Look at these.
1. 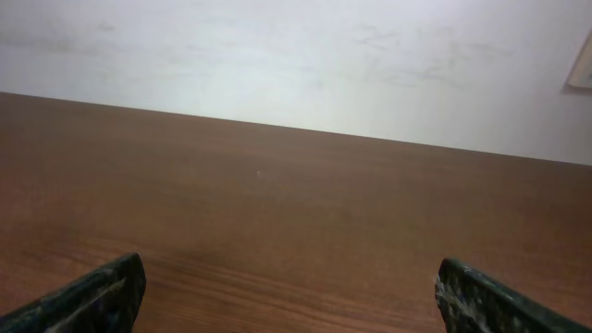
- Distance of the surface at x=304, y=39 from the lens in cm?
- About 55.4 cm
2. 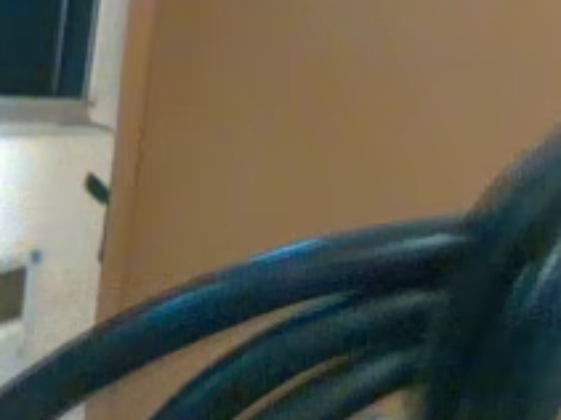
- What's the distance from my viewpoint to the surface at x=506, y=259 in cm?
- About 8.9 cm
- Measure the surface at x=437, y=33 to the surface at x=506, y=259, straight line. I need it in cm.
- About 77.1 cm
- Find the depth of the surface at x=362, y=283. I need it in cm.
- About 9.8 cm
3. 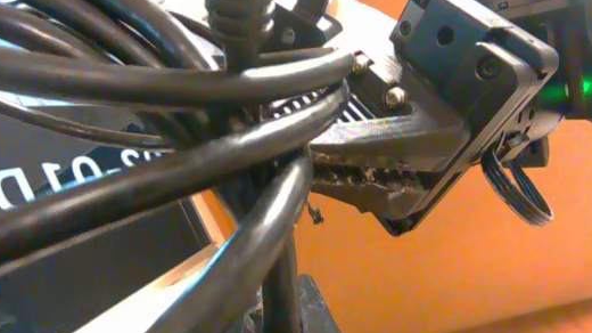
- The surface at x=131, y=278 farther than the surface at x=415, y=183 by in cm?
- About 61.8 cm
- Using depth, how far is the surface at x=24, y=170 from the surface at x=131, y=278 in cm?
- About 29.1 cm
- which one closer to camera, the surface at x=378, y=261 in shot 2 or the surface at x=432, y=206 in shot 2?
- The surface at x=378, y=261 in shot 2
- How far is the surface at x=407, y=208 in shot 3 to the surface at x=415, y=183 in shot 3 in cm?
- About 1.4 cm
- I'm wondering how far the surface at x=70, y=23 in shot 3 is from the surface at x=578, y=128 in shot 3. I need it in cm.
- About 84.7 cm
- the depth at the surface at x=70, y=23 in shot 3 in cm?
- About 6.9 cm
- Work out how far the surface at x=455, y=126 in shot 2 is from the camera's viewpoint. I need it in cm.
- About 83.0 cm
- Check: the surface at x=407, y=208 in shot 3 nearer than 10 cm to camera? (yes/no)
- No
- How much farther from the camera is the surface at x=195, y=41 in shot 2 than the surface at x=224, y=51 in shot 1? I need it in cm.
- 35.0 cm
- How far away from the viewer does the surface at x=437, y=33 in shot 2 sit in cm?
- About 82.8 cm
